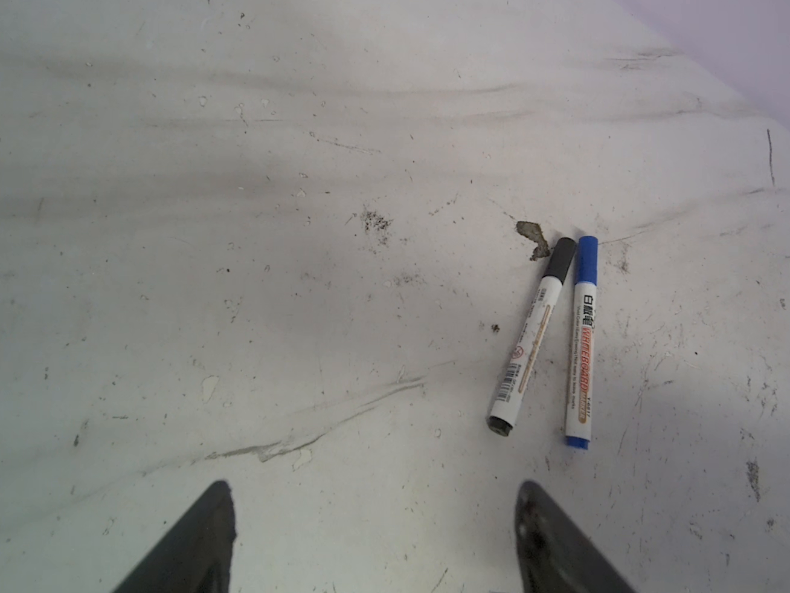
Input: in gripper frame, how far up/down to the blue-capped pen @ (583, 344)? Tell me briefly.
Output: Shift 2.8 inches down.
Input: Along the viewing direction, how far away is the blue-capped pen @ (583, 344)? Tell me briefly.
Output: 10.6 inches from the camera.
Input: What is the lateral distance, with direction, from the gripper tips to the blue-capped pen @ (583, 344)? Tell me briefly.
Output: Looks like 5.4 inches to the right.
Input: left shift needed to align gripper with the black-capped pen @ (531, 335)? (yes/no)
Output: no
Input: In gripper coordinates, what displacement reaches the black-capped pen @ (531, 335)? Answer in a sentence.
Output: Go 3.8 inches to the right, 2.3 inches down and 5.9 inches forward.
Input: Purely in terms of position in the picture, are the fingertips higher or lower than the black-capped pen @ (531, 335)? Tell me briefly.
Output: In the picture, the fingertips appear lower than the black-capped pen @ (531, 335).
